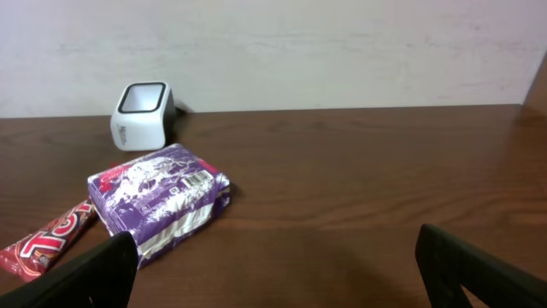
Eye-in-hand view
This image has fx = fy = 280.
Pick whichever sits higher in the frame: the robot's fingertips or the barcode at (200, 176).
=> The barcode at (200, 176).
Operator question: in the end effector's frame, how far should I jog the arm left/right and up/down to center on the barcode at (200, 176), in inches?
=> 3.2 in to the left; 3.2 in down.
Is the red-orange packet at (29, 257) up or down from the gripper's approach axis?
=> Down.
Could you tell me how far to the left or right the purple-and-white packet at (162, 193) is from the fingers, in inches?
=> 4.4 in to the left.
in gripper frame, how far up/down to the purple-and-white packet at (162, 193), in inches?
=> 3.3 in down.
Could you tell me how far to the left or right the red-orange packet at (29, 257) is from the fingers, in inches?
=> 9.3 in to the left.
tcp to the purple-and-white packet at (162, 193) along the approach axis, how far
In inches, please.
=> Approx. 6.6 in.
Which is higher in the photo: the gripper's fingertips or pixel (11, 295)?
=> The gripper's fingertips.
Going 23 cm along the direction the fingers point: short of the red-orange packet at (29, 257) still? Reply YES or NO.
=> NO.
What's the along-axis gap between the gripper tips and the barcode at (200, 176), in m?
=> Approx. 0.199 m.
